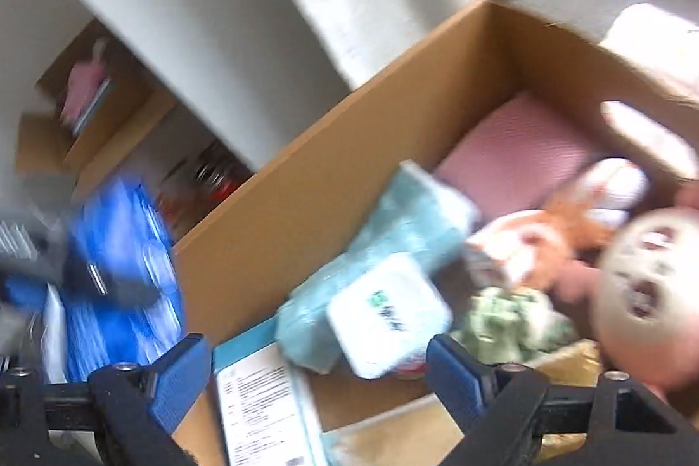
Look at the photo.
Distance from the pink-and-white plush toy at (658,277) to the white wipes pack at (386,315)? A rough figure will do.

~16 cm

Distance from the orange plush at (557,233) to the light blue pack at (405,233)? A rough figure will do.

~10 cm

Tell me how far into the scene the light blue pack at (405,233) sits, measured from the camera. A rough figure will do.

Estimated at 32 cm.

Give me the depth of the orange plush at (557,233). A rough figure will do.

27 cm.

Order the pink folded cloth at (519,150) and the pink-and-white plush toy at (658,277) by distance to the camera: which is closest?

Closer: the pink-and-white plush toy

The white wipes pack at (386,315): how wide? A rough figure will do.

About 7 cm across.

